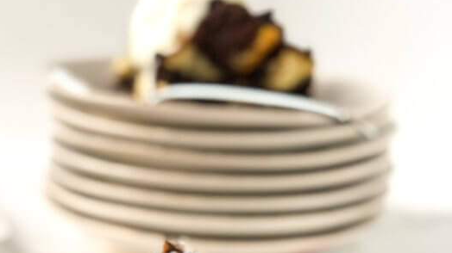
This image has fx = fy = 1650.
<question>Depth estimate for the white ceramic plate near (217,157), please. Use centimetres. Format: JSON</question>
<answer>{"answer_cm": 71.7}</answer>
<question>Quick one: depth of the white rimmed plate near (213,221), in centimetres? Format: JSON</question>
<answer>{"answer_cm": 72.3}</answer>
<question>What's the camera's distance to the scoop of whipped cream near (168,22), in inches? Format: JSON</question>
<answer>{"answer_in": 29.9}</answer>
